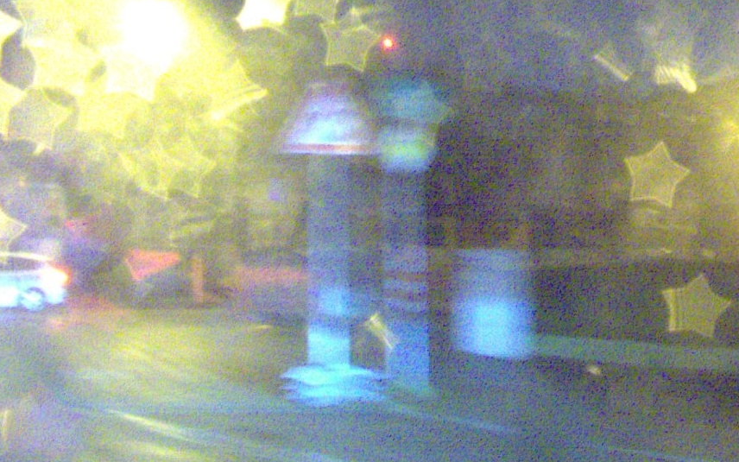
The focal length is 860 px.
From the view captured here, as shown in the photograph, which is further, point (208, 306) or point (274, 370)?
point (208, 306)

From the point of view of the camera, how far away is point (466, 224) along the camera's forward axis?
40.3 metres

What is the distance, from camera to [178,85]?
1638 inches

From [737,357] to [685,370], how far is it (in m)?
0.64

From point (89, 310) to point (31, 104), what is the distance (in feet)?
60.4

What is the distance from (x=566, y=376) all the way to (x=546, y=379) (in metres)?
0.42

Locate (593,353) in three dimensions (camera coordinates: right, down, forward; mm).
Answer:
(2947, 1569, 11177)

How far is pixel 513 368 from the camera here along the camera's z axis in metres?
11.3

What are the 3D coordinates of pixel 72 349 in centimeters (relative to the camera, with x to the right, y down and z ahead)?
(-464, 181, 1367)

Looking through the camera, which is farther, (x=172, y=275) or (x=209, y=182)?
(x=209, y=182)

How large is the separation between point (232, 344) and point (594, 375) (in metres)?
6.51

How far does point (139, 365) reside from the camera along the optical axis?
11395 millimetres

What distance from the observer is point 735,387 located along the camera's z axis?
30.9ft

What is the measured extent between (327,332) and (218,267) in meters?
20.7

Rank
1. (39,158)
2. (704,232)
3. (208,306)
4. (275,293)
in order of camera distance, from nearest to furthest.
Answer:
(275,293), (208,306), (39,158), (704,232)

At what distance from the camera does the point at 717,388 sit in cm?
950

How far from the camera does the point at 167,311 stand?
28.4 metres

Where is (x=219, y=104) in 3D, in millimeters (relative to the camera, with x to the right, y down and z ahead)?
(-6338, -5182, 36879)

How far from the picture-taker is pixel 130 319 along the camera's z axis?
22.6m

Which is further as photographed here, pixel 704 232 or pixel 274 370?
pixel 704 232

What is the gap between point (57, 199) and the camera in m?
29.1

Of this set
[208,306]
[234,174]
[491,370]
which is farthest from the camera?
[234,174]

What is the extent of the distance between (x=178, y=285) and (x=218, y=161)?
704 centimetres
